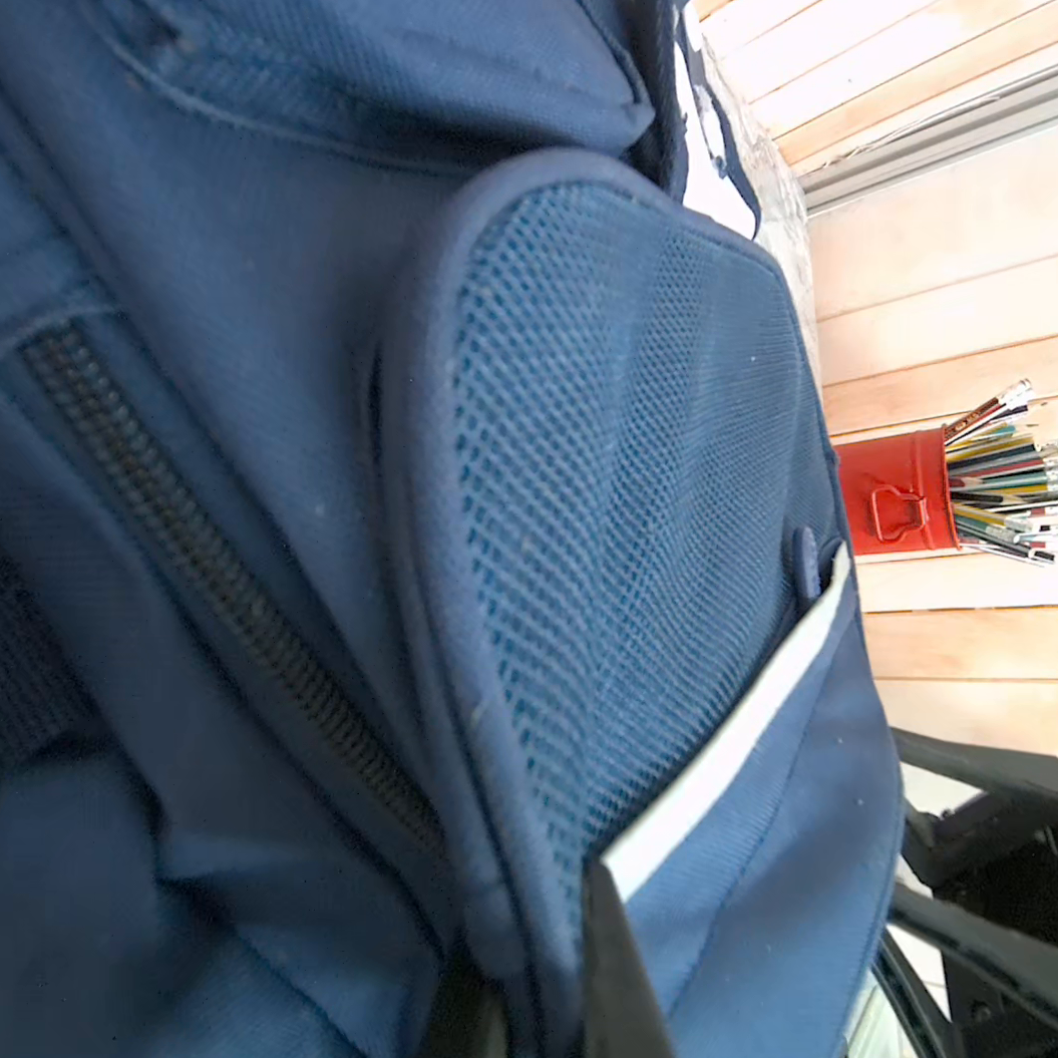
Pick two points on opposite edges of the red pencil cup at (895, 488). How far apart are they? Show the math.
Actual size ≈ 8.3 cm
Edge pixels: (889, 437), (903, 550)
Apparent size = √((903 − 889)² + (550 − 437)²) = 114 px
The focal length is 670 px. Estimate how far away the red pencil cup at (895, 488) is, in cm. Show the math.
Distance = focal length × actual size ÷ apparent size = 670 × 8.3 ÷ 114 = 48.8 cm
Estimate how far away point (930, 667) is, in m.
0.69
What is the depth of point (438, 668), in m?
0.07
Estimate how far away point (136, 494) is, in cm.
6.9
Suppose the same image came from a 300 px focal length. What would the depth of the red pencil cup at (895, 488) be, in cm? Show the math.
Distance = focal length × actual size ÷ apparent size = 300 × 8.3 ÷ 114 = 21.8 cm
